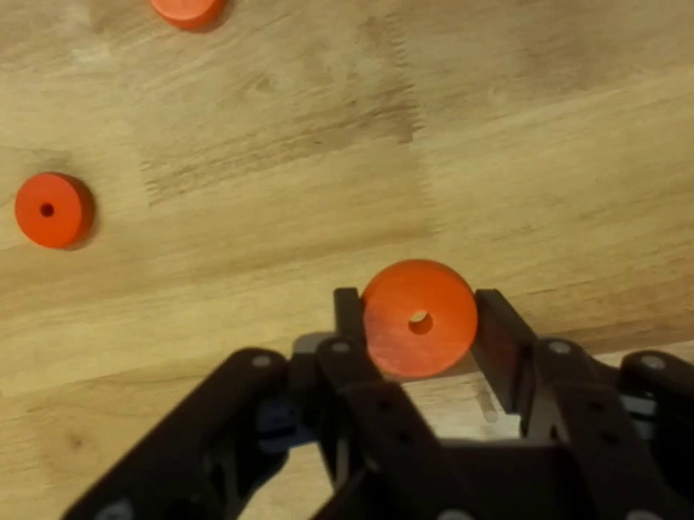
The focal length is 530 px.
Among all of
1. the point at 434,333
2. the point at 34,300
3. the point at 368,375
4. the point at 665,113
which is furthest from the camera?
the point at 34,300

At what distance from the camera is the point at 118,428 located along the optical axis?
0.886 ft

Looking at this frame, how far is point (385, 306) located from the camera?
15.7 centimetres

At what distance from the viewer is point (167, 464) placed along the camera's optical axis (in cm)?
8.6

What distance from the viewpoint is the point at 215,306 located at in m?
0.258

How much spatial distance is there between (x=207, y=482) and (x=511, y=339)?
0.275 ft

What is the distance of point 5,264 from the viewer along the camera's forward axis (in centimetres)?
26.5

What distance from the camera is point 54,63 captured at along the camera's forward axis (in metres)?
0.252

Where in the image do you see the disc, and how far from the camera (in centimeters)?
(397, 318), 15.7 centimeters

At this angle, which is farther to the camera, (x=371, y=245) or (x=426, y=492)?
(x=371, y=245)

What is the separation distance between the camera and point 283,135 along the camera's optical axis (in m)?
0.247

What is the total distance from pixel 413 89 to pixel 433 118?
1.6 centimetres

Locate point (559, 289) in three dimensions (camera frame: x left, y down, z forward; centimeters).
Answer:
(-9.6, 1.3, 24.4)

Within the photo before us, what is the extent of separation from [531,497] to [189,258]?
0.206m

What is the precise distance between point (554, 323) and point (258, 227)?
0.472 feet

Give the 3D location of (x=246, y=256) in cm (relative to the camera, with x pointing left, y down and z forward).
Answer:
(4.8, -0.2, 25.4)

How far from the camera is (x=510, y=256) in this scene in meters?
0.244

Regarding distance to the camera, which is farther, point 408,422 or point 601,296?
point 601,296
